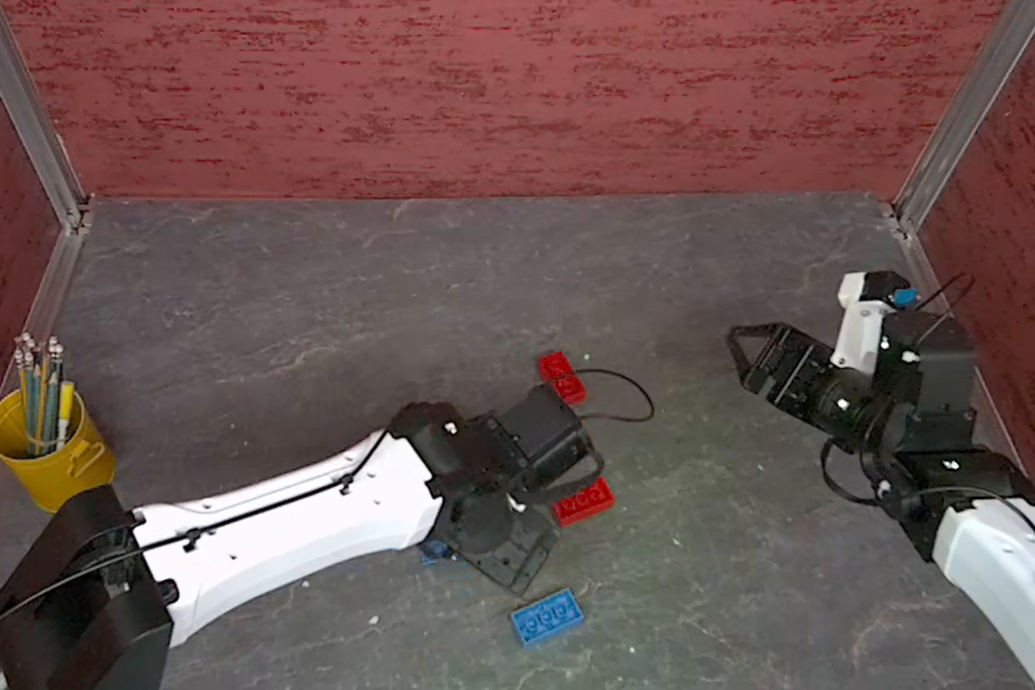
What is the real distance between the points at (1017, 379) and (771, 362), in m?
0.498
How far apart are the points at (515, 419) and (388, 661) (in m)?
0.351
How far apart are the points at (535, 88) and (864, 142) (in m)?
0.463
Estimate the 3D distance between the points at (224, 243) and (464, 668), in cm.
63.8
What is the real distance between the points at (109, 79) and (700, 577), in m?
0.914
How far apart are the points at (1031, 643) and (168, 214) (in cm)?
106.6
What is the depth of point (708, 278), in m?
1.163
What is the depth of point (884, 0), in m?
1.019
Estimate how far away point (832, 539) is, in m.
0.925
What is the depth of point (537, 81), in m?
1.100
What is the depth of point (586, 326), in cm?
110.3
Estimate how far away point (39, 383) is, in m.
0.863
